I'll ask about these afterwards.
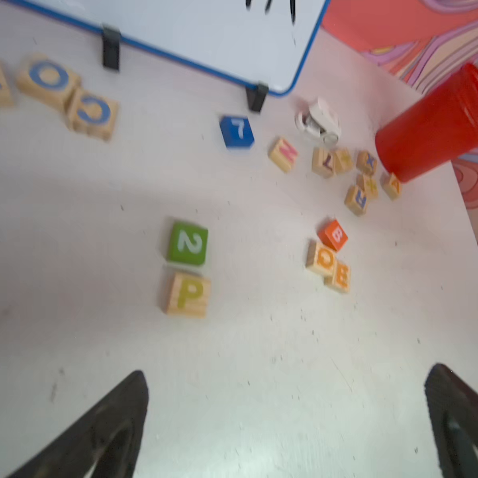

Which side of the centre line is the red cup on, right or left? right
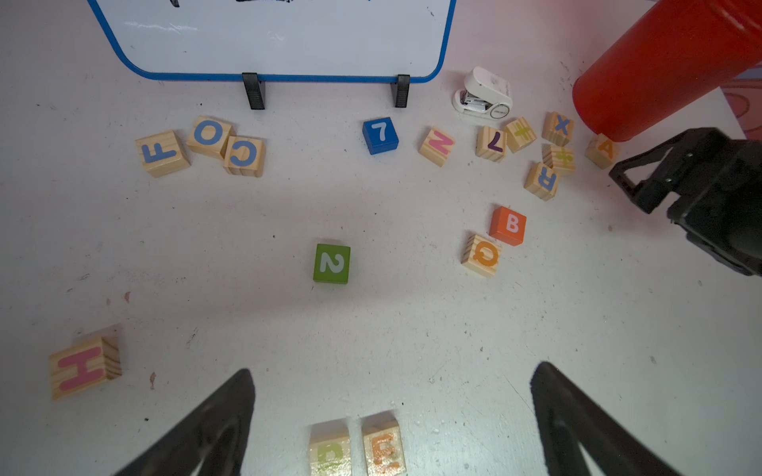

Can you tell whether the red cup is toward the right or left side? right
